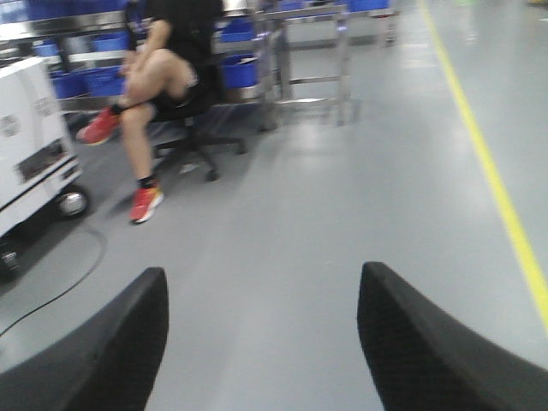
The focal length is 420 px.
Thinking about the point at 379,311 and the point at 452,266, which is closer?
the point at 379,311

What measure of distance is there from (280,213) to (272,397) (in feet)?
3.04

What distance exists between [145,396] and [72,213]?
7.241 ft

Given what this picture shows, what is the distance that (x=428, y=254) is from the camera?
5.375 ft

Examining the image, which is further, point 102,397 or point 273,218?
point 273,218

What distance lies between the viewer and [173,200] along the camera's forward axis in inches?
85.57

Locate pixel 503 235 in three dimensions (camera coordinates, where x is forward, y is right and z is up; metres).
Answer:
(1.689, 0.953, -0.193)

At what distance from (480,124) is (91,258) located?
2.39m

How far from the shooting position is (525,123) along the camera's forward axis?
2560 mm

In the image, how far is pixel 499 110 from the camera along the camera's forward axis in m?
2.80

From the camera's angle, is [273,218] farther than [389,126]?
No

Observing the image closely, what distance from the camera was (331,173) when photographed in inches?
90.13

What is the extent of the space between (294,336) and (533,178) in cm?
146.0

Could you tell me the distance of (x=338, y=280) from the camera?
155.4 cm

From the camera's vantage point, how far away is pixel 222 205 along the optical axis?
2123 mm

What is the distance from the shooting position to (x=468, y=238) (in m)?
1.70

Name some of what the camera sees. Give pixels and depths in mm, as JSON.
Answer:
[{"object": "seated person", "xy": [163, 77], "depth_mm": 2027}]

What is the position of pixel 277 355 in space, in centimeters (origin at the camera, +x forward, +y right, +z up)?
(131.4, 4.4, -52.3)
